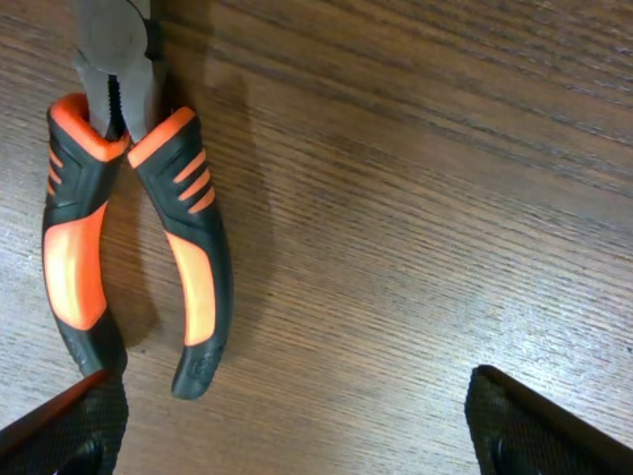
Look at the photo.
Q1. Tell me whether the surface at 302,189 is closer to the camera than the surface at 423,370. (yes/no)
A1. Yes.

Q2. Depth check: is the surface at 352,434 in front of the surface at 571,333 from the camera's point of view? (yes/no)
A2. No.

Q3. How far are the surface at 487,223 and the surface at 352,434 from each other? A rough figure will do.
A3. 0.10 m.

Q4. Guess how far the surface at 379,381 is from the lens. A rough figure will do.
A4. 0.15 m.

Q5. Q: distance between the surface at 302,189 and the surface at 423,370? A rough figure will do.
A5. 0.08 m.

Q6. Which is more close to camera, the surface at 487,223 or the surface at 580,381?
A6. The surface at 487,223.

